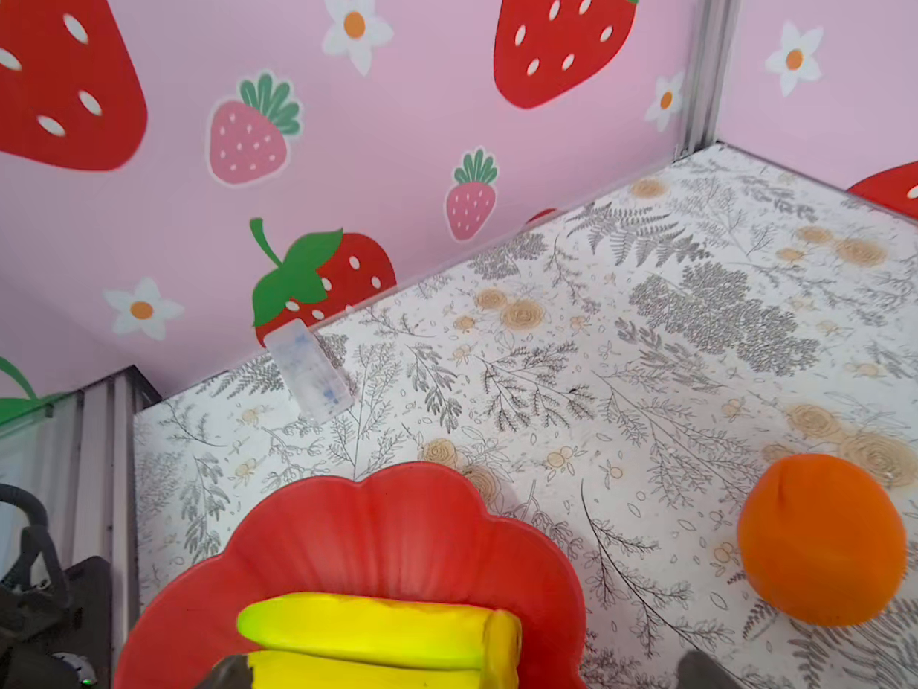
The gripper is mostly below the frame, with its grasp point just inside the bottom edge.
The gap from the gripper tips to the red scalloped fruit bowl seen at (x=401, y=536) is around 22 cm.
Centering the tool tip on the orange calls for a sideways translation of 17 cm right.
The gripper's remaining advance to be level with the orange is 12 cm.
